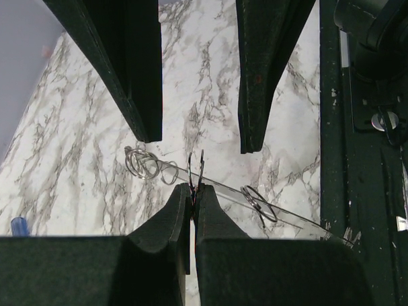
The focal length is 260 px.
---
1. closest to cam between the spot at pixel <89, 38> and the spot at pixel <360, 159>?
spot at pixel <89, 38>
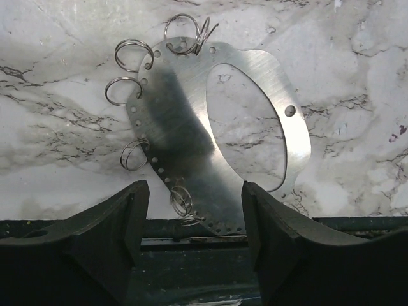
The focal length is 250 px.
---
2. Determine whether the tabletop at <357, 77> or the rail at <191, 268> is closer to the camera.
tabletop
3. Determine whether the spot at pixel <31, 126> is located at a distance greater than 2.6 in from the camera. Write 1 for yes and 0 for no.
1
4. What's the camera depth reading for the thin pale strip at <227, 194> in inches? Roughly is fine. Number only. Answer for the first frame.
15
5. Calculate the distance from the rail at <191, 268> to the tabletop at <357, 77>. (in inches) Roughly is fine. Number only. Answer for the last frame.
8
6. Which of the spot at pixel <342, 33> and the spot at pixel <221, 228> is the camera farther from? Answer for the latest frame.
spot at pixel <221, 228>
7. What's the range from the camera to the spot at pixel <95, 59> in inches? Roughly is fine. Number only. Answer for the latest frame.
6
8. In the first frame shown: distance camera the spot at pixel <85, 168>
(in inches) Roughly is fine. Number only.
20
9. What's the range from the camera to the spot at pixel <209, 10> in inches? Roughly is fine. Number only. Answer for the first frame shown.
22
